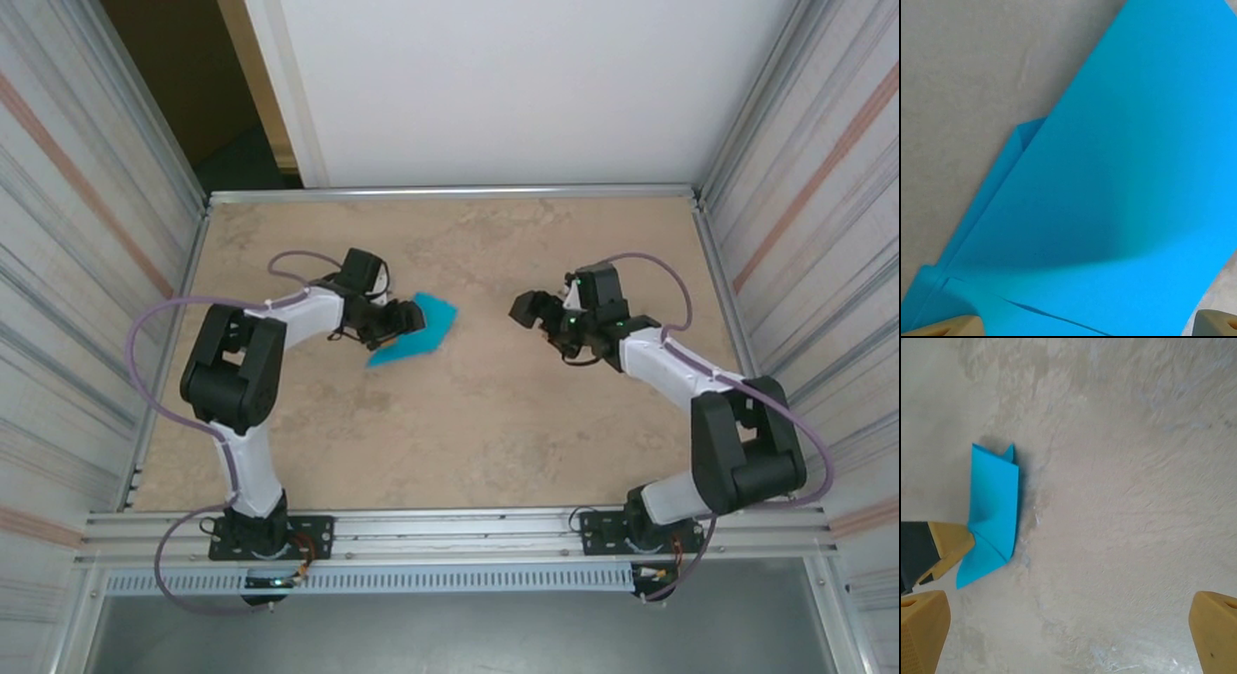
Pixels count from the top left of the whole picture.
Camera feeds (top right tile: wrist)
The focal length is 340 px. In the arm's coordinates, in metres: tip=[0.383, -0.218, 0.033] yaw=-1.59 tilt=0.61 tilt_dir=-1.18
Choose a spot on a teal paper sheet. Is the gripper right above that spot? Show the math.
Teal paper sheet: at (1137, 197)
Going straight down, the gripper lands at: (1060, 304)
Error right in the image ≈ 0.026 m
Error up in the image ≈ 0.033 m
Image right, in the arm's axes = (cos(yaw), sin(yaw)) = (cos(-1.59), sin(-1.59)) = (-0.019, -1.000)
Image up, in the arm's axes = (-sin(yaw), cos(yaw)) = (1.000, -0.019)
Move = error right * image right + error up * image up = 0.026 * (-0.019, -1.000) + 0.033 * (1.000, -0.019) = (0.033, -0.027) m
Goal = tip + move = (0.383, -0.218) + (0.033, -0.027) = (0.416, -0.245) m
Distance to move = sqrt(0.033^2 + (-0.027)^2) = 0.043 m
Lined up (within 0.02 m)? 0.043 >= 0.02, so no
